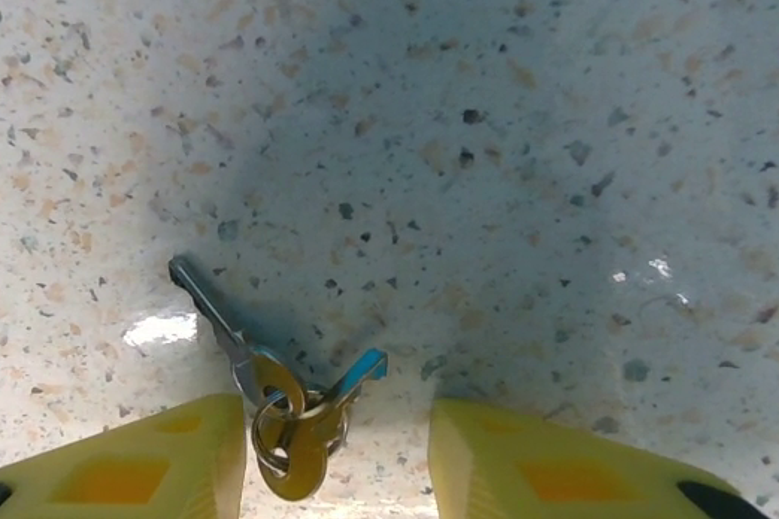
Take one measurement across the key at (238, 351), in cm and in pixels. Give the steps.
Actual span ≈ 2.8 cm
Opposite edges: (171, 278), (296, 414)
Span in pixels = √((296 - 171)² + (414 - 278)²) = 185 px
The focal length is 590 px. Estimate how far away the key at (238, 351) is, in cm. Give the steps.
Distance from the camera = focal length · actual span / span in pixels = 590 · 2.8 / 185 = 8.9 cm
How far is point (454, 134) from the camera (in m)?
0.08
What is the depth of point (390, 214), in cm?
8.1
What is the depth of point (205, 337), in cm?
9.3
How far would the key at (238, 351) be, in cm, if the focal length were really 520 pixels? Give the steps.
Distance from the camera = focal length · actual span / span in pixels = 520 · 2.8 / 185 = 7.9 cm
